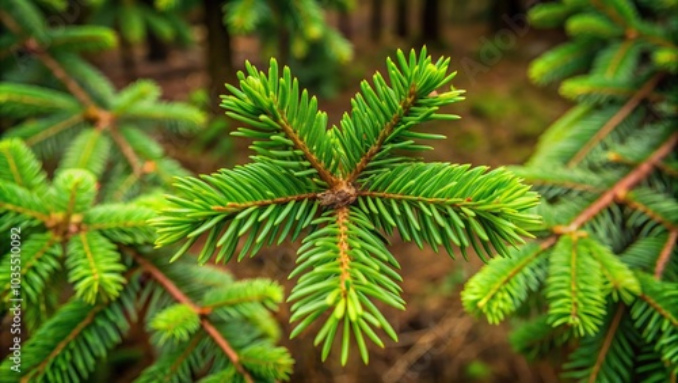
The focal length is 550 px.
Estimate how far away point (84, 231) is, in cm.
30.1
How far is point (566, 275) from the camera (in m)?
0.281
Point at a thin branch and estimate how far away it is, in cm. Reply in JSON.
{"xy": [262, 203], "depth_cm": 21.9}
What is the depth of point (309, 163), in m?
0.223
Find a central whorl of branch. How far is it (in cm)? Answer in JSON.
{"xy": [338, 196], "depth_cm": 22.9}
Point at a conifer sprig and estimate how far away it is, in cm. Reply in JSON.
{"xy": [345, 193], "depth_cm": 23.0}
